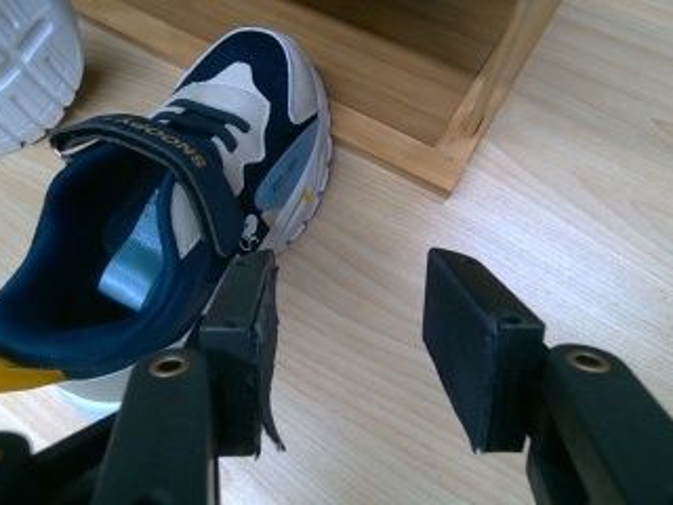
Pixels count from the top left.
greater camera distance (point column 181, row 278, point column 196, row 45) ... Point column 196, row 45
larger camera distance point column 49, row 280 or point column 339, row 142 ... Point column 339, row 142
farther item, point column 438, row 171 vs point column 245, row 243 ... Point column 438, row 171
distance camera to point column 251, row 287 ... 0.09 m
